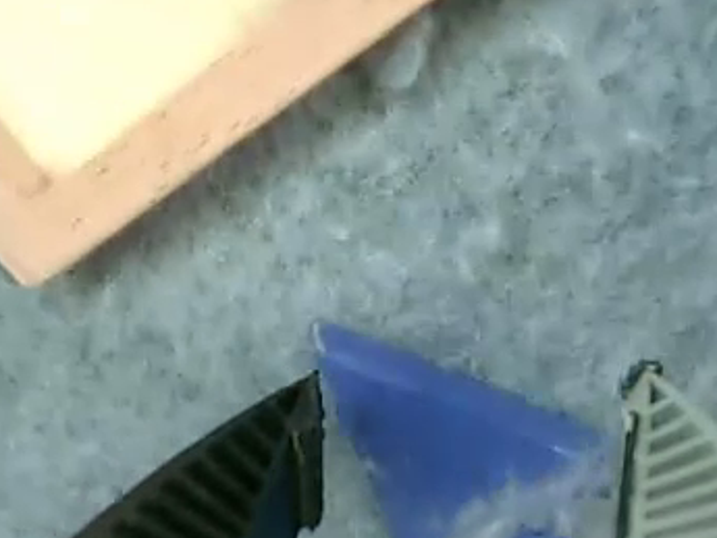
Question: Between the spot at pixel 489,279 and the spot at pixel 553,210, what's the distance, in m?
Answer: 0.013

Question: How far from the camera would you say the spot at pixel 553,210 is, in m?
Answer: 0.126

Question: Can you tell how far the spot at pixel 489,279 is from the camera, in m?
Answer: 0.130

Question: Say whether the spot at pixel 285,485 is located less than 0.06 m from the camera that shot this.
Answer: no

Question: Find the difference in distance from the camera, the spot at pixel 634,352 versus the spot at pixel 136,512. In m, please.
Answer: 0.033

